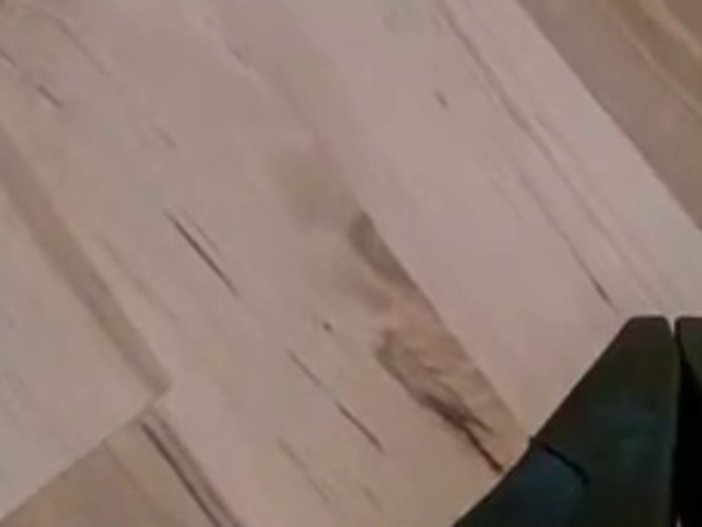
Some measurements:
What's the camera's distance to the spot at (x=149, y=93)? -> 19.2 centimeters.
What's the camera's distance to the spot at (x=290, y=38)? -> 18.6 centimeters.
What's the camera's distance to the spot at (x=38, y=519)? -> 19.0 centimeters.
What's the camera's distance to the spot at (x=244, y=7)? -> 18.9 centimeters.
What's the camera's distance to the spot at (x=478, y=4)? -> 17.6 centimeters.
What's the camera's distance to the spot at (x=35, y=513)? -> 19.0 centimeters.
